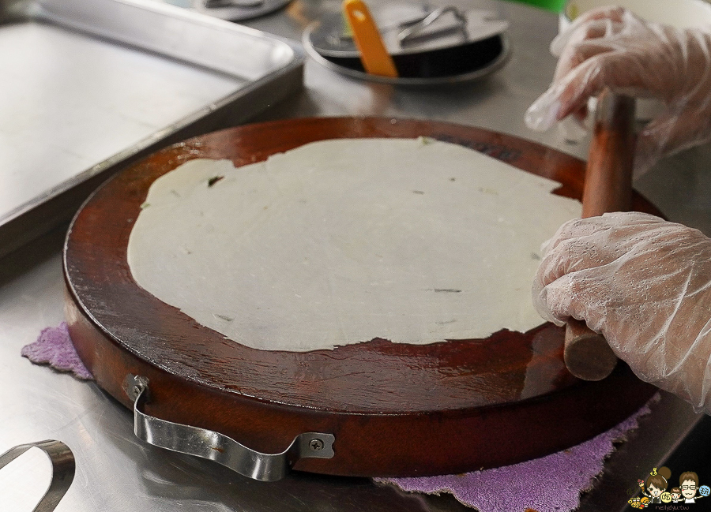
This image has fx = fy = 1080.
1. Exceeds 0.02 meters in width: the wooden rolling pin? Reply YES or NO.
YES
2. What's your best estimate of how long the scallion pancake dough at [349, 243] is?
0.335 meters
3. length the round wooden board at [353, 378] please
0.367 meters
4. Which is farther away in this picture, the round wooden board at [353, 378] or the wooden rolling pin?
the wooden rolling pin
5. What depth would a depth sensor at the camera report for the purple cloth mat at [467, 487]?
0.673 meters
